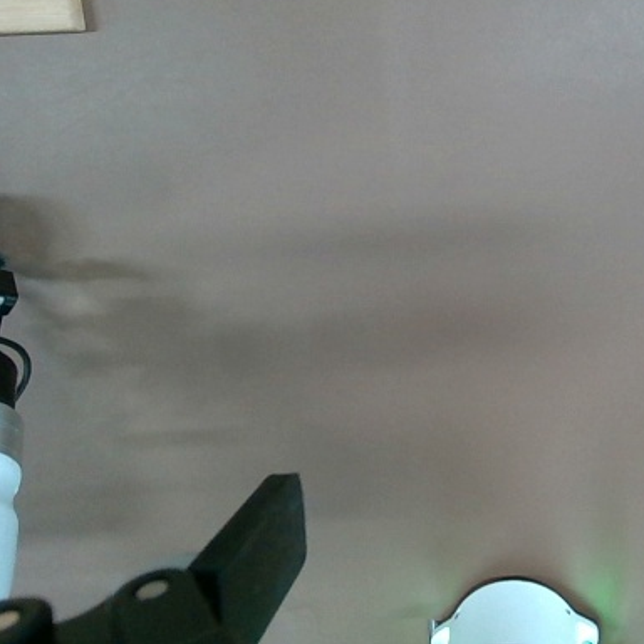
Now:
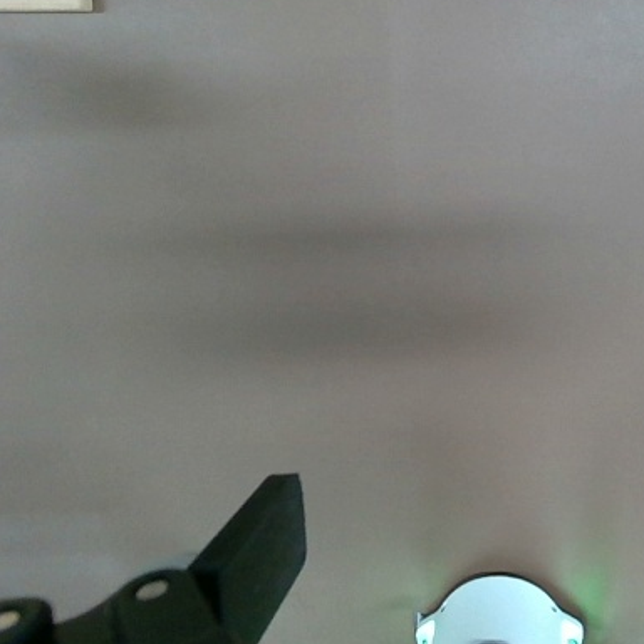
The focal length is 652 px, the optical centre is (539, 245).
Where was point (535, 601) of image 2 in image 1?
[549, 604]
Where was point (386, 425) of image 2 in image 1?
[393, 433]
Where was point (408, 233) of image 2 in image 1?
[408, 241]
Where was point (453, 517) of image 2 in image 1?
[464, 523]
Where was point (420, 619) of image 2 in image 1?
[434, 627]
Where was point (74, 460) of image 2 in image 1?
[83, 480]
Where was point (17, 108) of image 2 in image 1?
[13, 130]
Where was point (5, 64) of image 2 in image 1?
[0, 87]
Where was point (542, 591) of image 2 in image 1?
[556, 594]
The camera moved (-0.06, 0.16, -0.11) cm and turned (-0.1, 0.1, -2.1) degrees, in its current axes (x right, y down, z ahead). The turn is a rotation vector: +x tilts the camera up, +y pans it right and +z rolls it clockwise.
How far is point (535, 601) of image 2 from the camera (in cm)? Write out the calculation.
Same point in image 1: (549, 604)
Lens distortion: small
Without the rotation = (549, 604) rotated by (0.1, -0.1, 2.1) degrees = (535, 603)
Shift in y = 603 − 601 = 2 px, too small to triangulate
Estimated depth ≈ 71.1 cm
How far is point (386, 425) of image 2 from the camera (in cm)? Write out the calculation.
Same point in image 1: (393, 433)
Lens distortion: small
Without the rotation = (393, 433) rotated by (0.1, -0.1, 2.1) degrees = (385, 426)
Shift in x = 385 − 386 = -1 px, too small to triangulate
Estimated depth ≈ 68.1 cm
